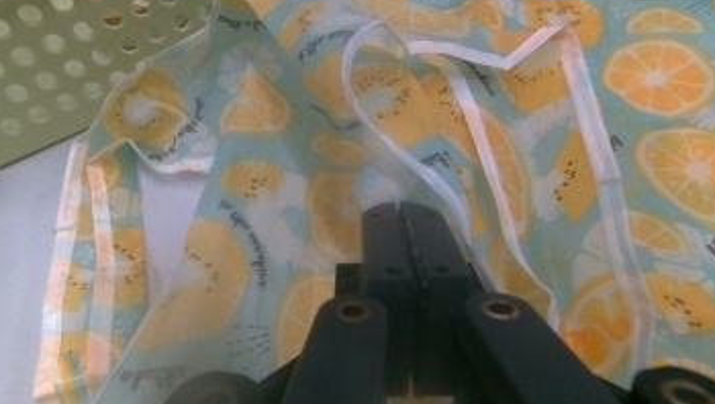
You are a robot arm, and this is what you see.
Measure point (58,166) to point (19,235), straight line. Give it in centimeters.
That's roughly 4.3 cm.
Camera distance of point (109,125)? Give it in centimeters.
About 22.0 cm from the camera.
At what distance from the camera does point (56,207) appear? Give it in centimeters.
It's about 22.3 cm away.
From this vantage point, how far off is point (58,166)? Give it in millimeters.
About 239 mm.
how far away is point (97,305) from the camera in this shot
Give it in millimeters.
180 mm.
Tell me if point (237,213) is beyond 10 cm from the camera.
yes
